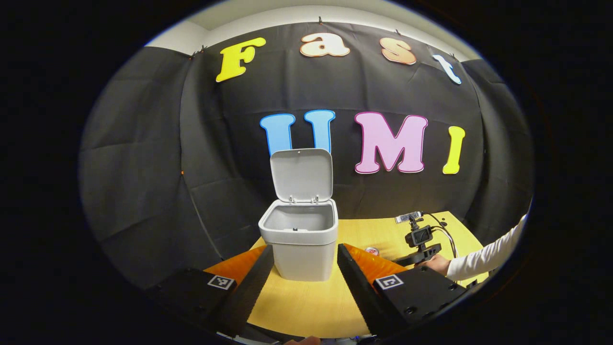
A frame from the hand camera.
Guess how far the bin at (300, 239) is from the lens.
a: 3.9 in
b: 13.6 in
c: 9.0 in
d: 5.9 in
b: 13.6 in
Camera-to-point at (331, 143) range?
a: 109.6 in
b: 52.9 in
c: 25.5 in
c: 25.5 in
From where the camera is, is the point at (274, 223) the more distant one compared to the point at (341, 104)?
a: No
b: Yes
a: No
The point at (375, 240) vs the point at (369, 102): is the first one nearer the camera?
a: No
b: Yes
a: No
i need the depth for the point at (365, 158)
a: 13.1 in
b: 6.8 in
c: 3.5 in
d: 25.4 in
d: 25.4 in
